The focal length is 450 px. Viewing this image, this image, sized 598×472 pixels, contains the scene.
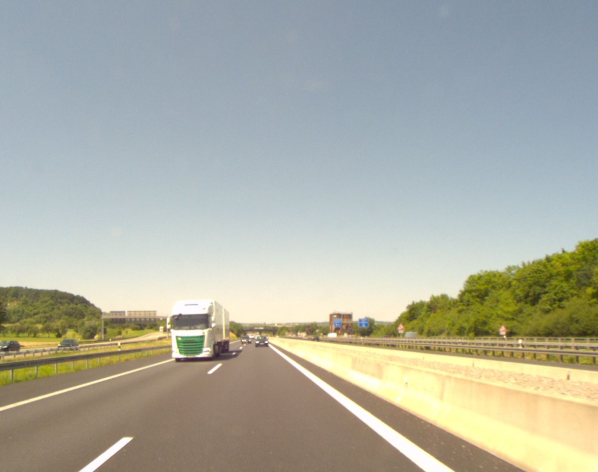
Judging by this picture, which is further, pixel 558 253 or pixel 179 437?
pixel 558 253

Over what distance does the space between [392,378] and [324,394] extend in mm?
2510

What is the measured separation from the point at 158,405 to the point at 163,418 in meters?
1.74

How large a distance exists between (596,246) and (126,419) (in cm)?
7646

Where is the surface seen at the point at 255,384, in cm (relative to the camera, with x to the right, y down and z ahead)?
(-148, 484, 1398)

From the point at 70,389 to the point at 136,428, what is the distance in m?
7.77

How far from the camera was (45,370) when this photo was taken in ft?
70.3

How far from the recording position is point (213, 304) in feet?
96.2

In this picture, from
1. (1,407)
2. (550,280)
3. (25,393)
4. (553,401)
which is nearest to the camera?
(553,401)

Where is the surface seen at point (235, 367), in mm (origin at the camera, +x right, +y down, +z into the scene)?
(-3349, 6634, 21871)

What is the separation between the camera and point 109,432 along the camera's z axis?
23.3ft

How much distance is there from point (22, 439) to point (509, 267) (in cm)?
8873

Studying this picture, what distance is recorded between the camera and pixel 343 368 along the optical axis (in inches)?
598

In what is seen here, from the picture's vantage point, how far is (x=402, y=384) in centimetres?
899

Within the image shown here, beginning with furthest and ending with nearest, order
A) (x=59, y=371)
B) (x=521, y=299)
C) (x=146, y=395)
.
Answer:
(x=521, y=299) → (x=59, y=371) → (x=146, y=395)

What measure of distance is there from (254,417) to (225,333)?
3037 centimetres

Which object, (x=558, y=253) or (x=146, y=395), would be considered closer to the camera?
(x=146, y=395)

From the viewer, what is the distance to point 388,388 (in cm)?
993

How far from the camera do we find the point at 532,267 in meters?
75.8

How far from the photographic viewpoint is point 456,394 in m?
6.54

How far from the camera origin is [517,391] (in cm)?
750

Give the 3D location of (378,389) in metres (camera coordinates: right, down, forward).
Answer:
(1.87, 3.69, 10.49)

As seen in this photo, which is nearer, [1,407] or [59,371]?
[1,407]
